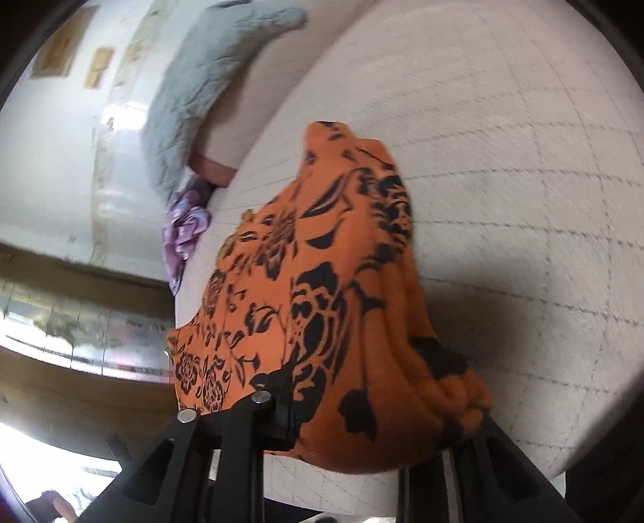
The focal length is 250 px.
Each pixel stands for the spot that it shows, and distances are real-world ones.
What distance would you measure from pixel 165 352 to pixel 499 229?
139.1cm

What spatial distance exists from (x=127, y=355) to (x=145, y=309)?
28.7cm

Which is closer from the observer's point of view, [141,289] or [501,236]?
[501,236]

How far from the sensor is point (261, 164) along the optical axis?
0.395 meters

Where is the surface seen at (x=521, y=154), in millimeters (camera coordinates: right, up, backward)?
(96, 64, -82)

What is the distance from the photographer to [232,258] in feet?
0.971

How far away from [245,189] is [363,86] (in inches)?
11.82

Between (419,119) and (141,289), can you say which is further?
(141,289)

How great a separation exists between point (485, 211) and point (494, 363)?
0.069 m

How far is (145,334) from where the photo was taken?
1036 millimetres

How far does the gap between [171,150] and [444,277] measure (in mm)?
679

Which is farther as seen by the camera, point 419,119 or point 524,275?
point 419,119

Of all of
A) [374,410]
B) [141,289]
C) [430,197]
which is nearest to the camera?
[374,410]

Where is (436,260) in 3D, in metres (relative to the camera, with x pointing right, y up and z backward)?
(0.054, 0.012, -0.115)

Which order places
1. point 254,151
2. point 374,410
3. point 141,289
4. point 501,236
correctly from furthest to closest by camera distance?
point 141,289 > point 254,151 > point 501,236 > point 374,410

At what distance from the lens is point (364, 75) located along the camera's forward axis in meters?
0.208

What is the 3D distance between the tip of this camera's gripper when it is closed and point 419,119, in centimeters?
16.6

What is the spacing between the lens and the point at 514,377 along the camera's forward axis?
73 millimetres

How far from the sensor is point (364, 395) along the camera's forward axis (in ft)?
0.210

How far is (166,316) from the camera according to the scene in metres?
1.159

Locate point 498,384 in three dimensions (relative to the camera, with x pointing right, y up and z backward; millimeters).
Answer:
(70, -41, -77)

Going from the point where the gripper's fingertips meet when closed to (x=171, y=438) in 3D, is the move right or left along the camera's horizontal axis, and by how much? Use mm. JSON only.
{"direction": "left", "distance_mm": 50}

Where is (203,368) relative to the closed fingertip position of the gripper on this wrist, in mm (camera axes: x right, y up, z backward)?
(-156, -70, -145)

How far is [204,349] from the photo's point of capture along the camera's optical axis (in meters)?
0.288

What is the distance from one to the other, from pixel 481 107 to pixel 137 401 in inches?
55.00

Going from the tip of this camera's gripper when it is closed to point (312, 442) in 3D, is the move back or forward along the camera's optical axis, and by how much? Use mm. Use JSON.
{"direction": "back", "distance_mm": 64}

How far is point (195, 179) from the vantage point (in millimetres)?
670
